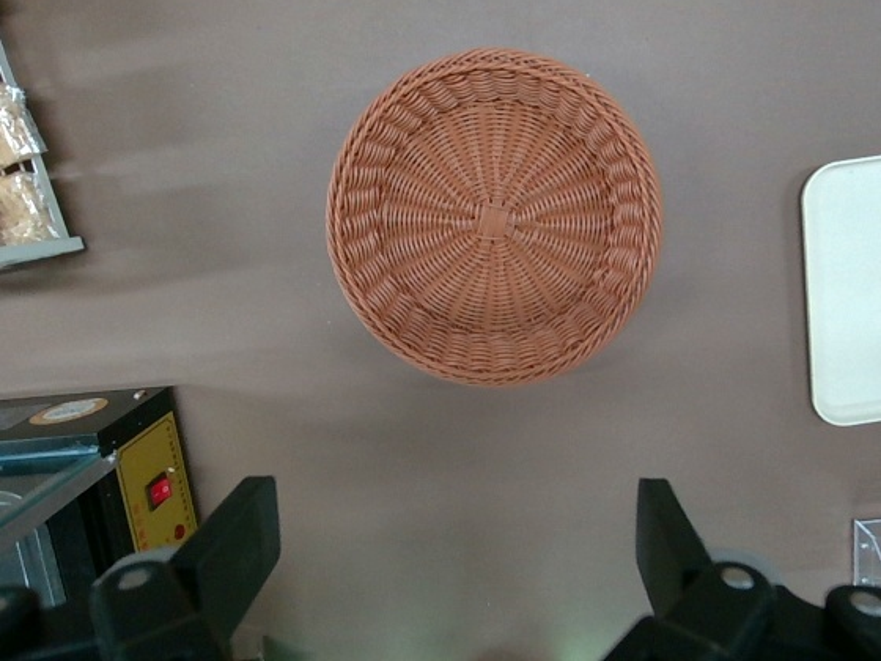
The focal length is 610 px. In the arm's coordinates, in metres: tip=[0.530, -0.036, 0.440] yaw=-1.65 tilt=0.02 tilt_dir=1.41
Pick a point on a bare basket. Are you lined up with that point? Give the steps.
Bare basket: at (491, 214)
Where the gripper would land: (499, 273)
Offset right in the picture ≈ -0.007 m
Offset up in the picture ≈ 0.056 m
Picture right, in the arm's axes = (cos(yaw), sin(yaw)) = (cos(-1.65), sin(-1.65)) = (-0.079, -0.997)
Picture up, in the arm's axes = (-sin(yaw), cos(yaw)) = (0.997, -0.079)
Move = offset right × picture right + offset up × picture up = -0.007 × (-0.079, -0.997) + 0.056 × (0.997, -0.079) = (0.056, 0.003) m
Goal = tip + move = (0.530, -0.036) + (0.056, 0.003) = (0.586, -0.033) m
Length of the move = √(0.056² + 0.003²) = 0.056 m
Lined up (within 0.02 m)? 0.056 ≥ 0.02, so no
